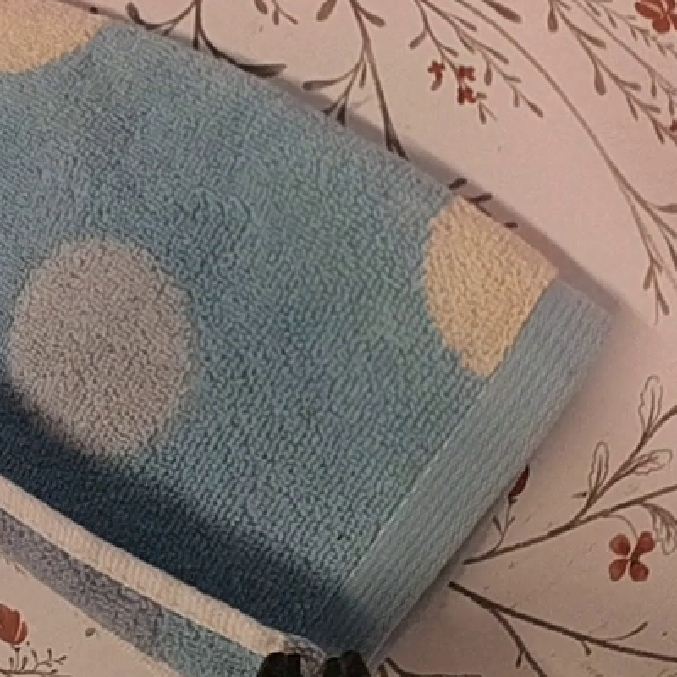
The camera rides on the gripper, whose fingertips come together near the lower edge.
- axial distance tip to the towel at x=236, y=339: 4.1 centimeters
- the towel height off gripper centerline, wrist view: 4.7 centimeters up
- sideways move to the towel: 1.4 centimeters to the left
